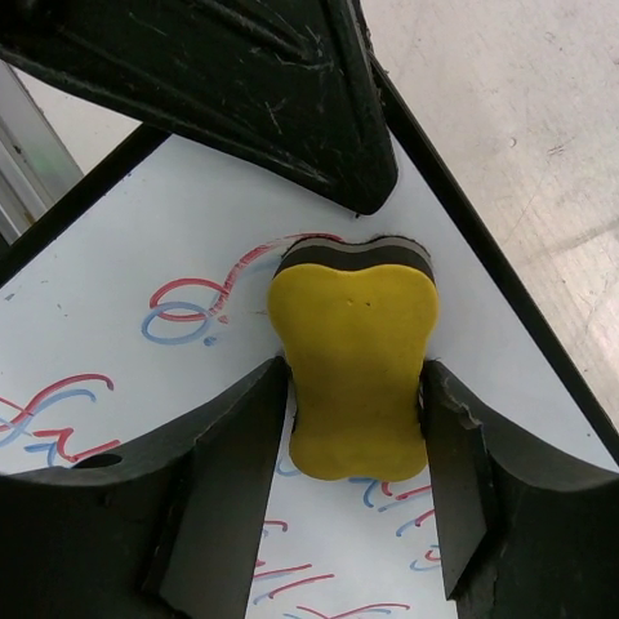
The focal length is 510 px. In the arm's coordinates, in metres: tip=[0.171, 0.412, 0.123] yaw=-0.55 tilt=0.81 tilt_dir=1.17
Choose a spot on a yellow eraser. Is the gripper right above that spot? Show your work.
Yellow eraser: pixel (352, 308)
Where the gripper would land: (353, 373)
Offset right in the image ≈ 0.004 m
Offset up in the image ≈ 0.020 m
Image right, in the arm's axes = (cos(yaw), sin(yaw)) = (cos(-0.55), sin(-0.55)) = (0.853, -0.523)
Image up, in the arm's axes = (-sin(yaw), cos(yaw)) = (0.523, 0.853)
Move = offset right × image right + offset up × image up = 0.004 × (0.853, -0.523) + 0.020 × (0.523, 0.853) = (0.014, 0.015) m
Goal = tip + move = (0.171, 0.412) + (0.014, 0.015) = (0.185, 0.427) m
Distance to move = √(0.014² + 0.015²) = 0.021 m
Lined up (within 0.02 m)? 0.021 ≥ 0.02, so no
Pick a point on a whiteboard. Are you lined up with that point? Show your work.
Whiteboard: pixel (134, 319)
Where the gripper would land: (353, 373)
Offset right in the image ≈ -0.060 m
Offset up in the image ≈ 0.016 m
Image right, in the arm's axes = (cos(yaw), sin(yaw)) = (cos(-0.55), sin(-0.55)) = (0.853, -0.523)
Image up, in the arm's axes = (-sin(yaw), cos(yaw)) = (0.523, 0.853)
Move = offset right × image right + offset up × image up = -0.060 × (0.853, -0.523) + 0.016 × (0.523, 0.853) = (-0.043, 0.045) m
Goal = tip + move = (0.171, 0.412) + (-0.043, 0.045) = (0.128, 0.457) m
Distance to move = √((-0.043)² + 0.045²) = 0.062 m
Lined up (within 0.02 m)? 0.062 ≥ 0.02, so no
